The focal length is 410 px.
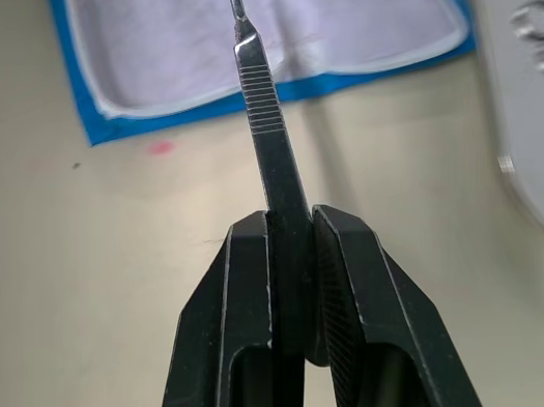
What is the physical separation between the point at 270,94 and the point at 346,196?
0.258ft

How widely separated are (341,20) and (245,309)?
164mm

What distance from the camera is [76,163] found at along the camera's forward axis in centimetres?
15.4

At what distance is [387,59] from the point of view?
0.614ft

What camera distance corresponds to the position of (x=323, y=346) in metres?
0.08

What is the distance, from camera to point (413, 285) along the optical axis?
6.9 centimetres

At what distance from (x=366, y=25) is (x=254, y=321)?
0.557 ft

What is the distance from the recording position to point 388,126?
0.18 metres

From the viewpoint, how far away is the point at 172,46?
0.17m

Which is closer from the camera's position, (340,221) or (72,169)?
(340,221)

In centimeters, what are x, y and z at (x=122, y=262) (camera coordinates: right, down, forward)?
(-5.7, 2.2, 15.1)

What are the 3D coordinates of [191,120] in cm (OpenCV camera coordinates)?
(-3.3, -3.3, 16.2)

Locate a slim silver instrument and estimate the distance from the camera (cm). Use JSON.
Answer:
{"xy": [258, 104], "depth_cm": 10.6}

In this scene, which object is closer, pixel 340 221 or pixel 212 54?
pixel 340 221

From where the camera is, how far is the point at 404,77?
0.19m

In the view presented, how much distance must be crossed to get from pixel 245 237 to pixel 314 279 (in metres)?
0.02

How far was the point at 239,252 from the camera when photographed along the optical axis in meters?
0.07
